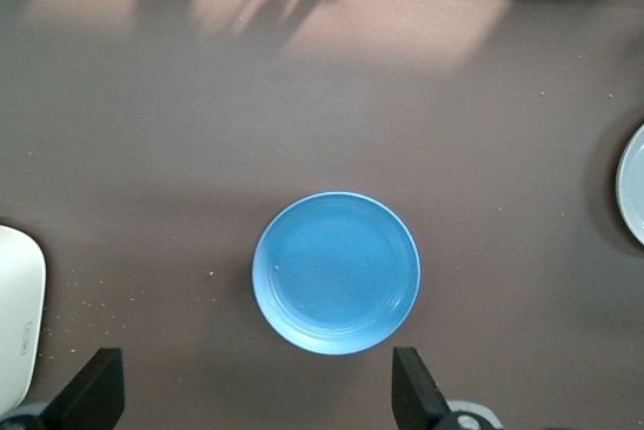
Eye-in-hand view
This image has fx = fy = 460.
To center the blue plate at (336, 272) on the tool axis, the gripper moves 2.6 in to the right and 3.2 in down.
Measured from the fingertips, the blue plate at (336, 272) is 15.8 in away.
